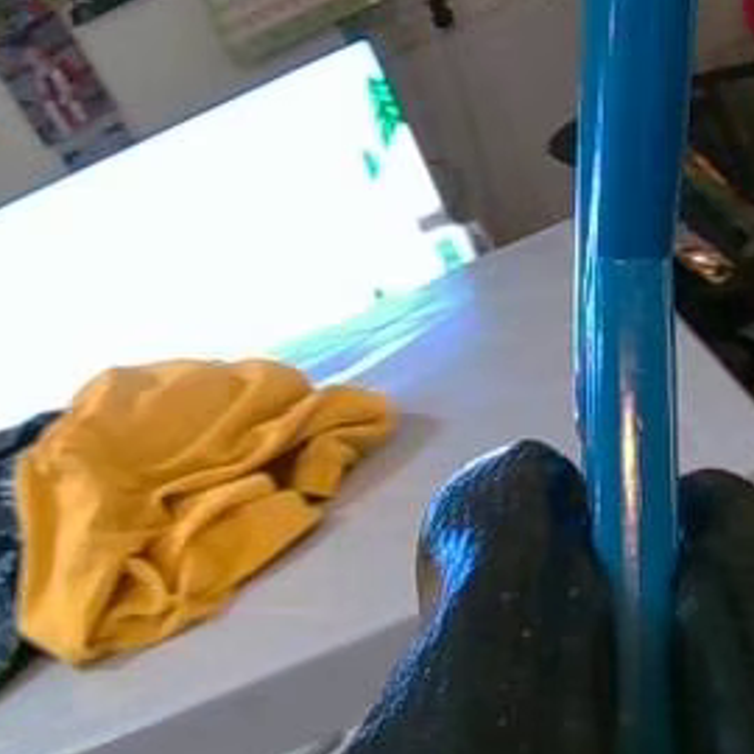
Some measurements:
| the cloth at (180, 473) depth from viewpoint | 625 mm |
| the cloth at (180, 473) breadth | 206 mm |
